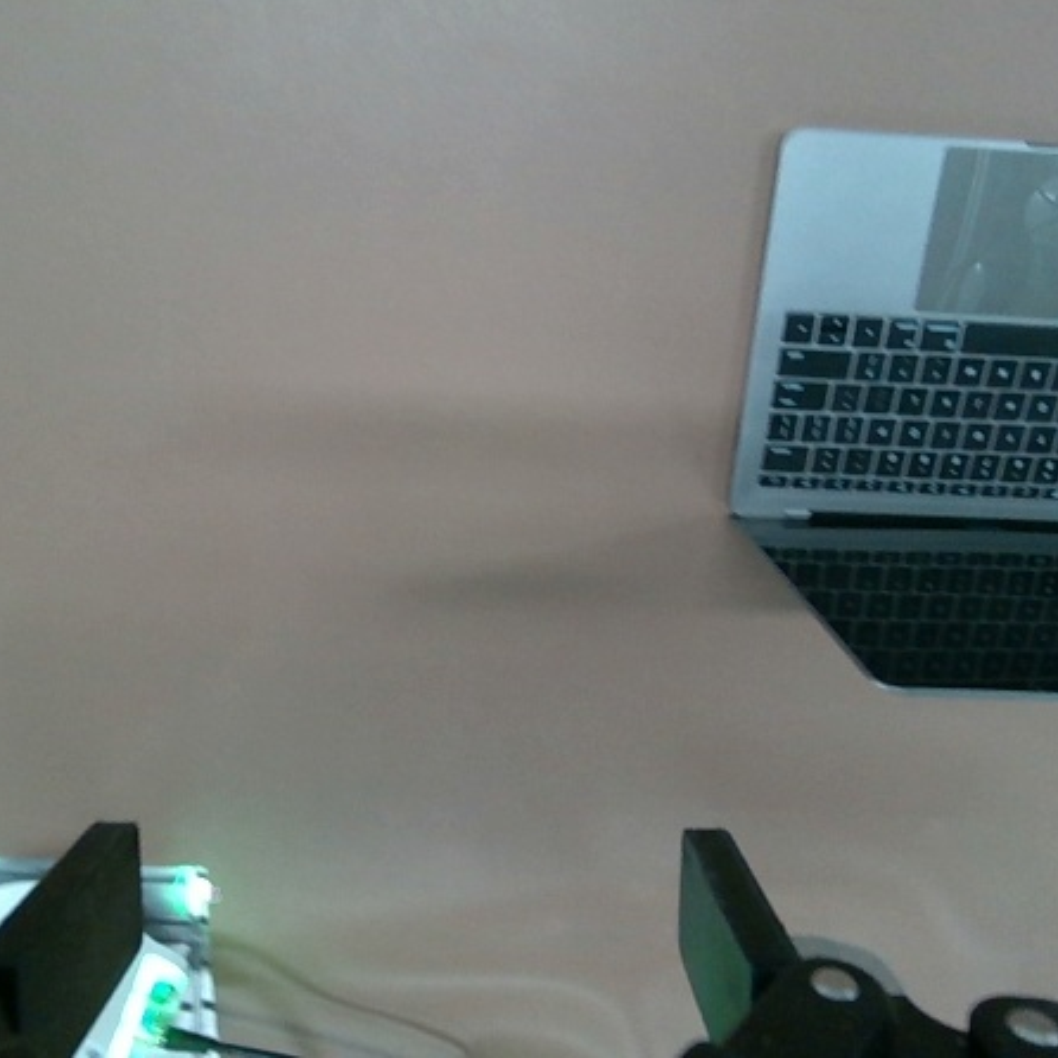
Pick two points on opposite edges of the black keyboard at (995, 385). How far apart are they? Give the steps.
Real span ≈ 10.1 cm
Edges: (990, 496), (998, 323)
Apparent span = √((998 − 990)² + (496 − 323)²) = 173 px
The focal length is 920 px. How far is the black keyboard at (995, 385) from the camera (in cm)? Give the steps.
Distance from the camera = focal length × real span ÷ apparent span = 920 × 10.1 ÷ 173 = 53.7 cm
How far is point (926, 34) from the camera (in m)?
0.452
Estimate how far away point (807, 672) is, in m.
0.576
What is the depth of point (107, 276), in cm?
48.1
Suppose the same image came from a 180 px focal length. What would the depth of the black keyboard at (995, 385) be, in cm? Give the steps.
Distance from the camera = focal length × real span ÷ apparent span = 180 × 10.1 ÷ 173 = 10.5 cm
